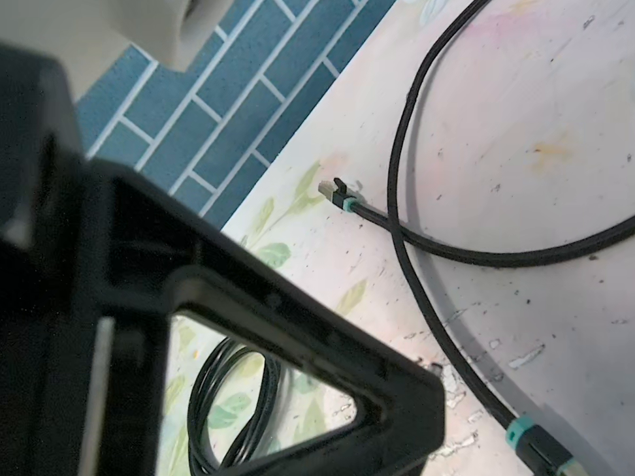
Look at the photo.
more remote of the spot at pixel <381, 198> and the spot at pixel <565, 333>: The spot at pixel <381, 198>
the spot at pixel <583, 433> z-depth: 147 mm
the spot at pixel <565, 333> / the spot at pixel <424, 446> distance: 114 mm
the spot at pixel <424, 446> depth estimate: 89 mm
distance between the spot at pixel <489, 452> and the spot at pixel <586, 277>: 79 mm
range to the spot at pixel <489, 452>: 165 mm
